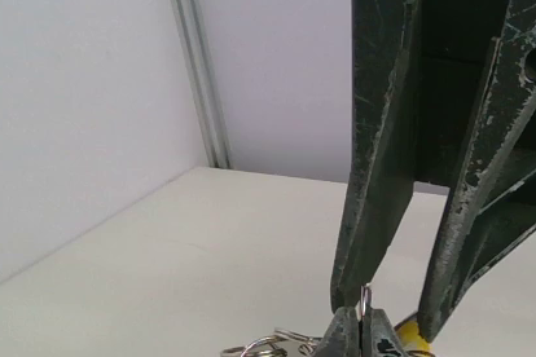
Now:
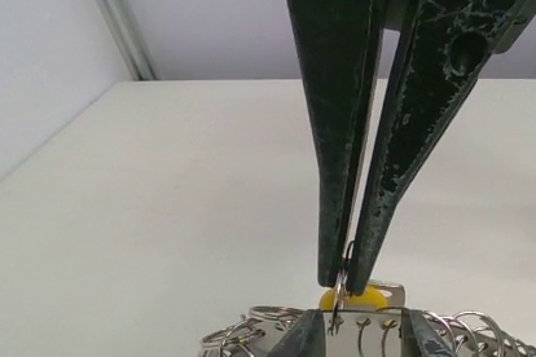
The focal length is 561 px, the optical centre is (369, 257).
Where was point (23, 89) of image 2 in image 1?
[115, 160]
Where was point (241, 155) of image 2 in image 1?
[299, 245]
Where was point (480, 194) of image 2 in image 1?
[523, 312]
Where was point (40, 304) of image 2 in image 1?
[91, 354]
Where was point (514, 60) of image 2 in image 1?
out of view
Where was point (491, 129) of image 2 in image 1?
out of view
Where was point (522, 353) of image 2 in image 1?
out of view
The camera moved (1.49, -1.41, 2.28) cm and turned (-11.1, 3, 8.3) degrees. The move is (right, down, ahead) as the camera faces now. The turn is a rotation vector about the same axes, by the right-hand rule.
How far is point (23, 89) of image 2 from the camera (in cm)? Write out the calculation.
Same point in image 1: (115, 160)
Lens distortion: small
With the camera's turn undone = (115, 160) rotated by (11.1, -3, -8.3) degrees = (45, 83)
Disparity in x = 45 - 23 = 22 px
Pixels from centre = 45 - 369 = -324 px
Depth = (focal length * move right - pixels from centre * move ahead) / disparity = (561 * 1.49 - (-324) * 2.28) / 22 = (835.89 - (-738.72)) / 22 = 1574.61 / 22 = 71.6 cm
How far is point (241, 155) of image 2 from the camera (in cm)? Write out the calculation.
Same point in image 1: (299, 245)
Lens distortion: small
With the camera's turn undone = (299, 245) rotated by (11.1, -3, -8.3) degrees = (258, 147)
Disparity in x = 258 - 241 = 17 px
Pixels from centre = 258 - 369 = -111 px
Depth = (focal length * move right - pixels from centre * move ahead) / disparity = (561 * 1.49 - (-111) * 2.28) / 17 = (835.89 - (-253.08)) / 17 = 1088.97 / 17 = 64.1 cm
